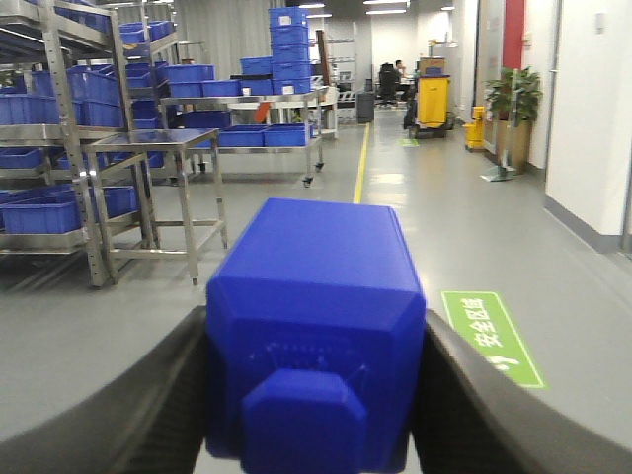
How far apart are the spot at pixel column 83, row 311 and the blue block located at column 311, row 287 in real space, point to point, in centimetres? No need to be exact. about 265 centimetres
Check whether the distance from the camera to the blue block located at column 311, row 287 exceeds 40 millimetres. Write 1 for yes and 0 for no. 1
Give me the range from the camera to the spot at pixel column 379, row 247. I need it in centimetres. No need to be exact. about 11 centimetres
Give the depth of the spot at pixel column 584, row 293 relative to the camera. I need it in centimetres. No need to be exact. about 226 centimetres
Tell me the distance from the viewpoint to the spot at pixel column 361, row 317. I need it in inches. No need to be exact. about 4 inches
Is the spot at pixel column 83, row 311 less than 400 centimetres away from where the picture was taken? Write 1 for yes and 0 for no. 1
